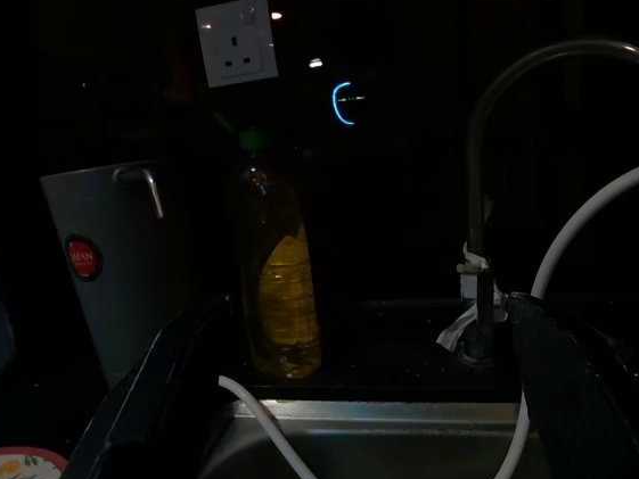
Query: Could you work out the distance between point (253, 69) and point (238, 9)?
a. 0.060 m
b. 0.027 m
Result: a
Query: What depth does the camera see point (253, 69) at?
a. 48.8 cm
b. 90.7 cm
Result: a
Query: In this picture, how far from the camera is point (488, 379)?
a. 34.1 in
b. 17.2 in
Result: b
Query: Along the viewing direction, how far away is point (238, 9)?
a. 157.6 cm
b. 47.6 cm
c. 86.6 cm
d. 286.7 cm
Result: b
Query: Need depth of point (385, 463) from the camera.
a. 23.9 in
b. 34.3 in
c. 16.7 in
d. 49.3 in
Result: c
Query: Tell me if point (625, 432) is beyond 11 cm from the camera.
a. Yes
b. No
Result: b
